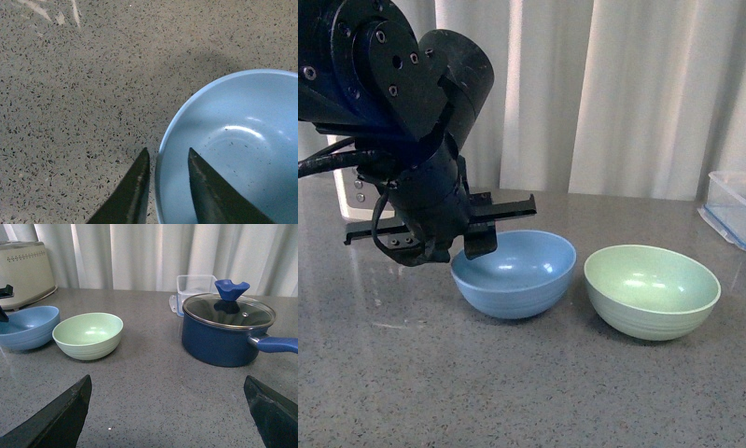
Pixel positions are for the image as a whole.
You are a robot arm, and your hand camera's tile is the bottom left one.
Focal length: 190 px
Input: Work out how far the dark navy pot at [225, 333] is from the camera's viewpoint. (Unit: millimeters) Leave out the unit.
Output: 307
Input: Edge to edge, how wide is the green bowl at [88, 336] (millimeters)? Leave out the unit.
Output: 124
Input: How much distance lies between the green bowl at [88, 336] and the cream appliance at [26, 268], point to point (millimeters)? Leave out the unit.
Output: 393
